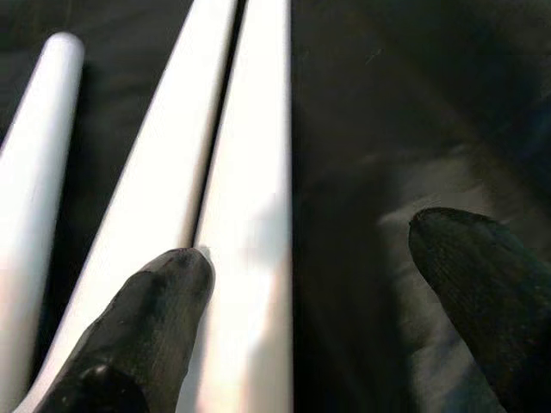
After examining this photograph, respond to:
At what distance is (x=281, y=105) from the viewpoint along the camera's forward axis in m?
0.173

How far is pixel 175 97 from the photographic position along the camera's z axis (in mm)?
168

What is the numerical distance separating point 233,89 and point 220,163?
5.2cm

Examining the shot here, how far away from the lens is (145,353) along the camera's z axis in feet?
0.200

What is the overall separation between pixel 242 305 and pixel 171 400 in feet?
0.141

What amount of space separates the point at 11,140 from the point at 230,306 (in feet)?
0.424

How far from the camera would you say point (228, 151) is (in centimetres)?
14.9

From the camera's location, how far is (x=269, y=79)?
181 mm

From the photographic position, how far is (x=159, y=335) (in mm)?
66

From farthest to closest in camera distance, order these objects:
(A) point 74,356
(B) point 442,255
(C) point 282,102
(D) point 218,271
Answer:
(C) point 282,102
(D) point 218,271
(B) point 442,255
(A) point 74,356

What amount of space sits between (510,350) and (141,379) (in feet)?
0.214

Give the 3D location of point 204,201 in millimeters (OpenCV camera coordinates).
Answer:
(-30, -1, 141)

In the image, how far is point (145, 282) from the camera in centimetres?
7.3

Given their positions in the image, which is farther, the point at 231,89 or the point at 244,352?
the point at 231,89

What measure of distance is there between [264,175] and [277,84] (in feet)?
0.209

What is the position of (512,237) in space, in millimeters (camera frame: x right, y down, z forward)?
(48, 7, 72)

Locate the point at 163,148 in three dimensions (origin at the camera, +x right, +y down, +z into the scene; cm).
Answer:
(-5.0, -2.4, 15.0)

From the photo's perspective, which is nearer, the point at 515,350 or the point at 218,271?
the point at 515,350

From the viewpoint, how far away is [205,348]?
0.103 m

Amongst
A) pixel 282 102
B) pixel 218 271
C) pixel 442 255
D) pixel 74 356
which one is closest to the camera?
pixel 74 356

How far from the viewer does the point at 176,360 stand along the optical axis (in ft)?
0.235

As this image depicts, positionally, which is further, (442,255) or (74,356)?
(442,255)

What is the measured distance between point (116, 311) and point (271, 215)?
0.073 metres
